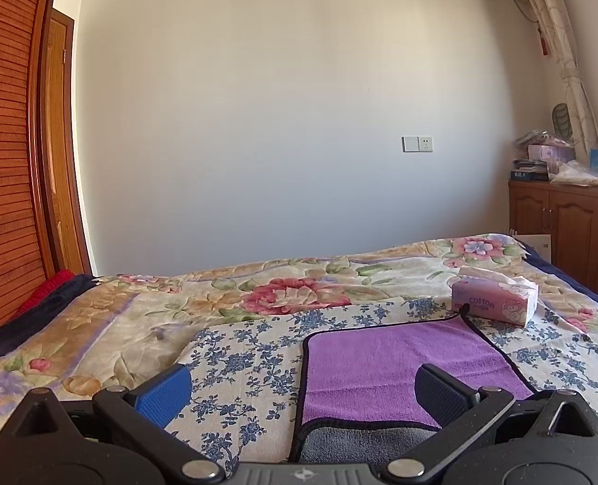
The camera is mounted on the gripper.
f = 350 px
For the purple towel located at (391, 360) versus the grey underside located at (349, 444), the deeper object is the purple towel.
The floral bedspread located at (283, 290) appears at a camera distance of 90.9 cm.
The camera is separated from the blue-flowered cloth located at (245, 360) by 51.8 cm.
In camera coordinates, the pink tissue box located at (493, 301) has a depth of 54.1 cm.
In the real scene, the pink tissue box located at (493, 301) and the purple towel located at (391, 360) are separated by 23.9 cm, point to point.
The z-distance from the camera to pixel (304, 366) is 47.2 cm.
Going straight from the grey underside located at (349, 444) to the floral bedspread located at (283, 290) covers 64.1 cm.
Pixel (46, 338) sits 57.9 cm from the camera.
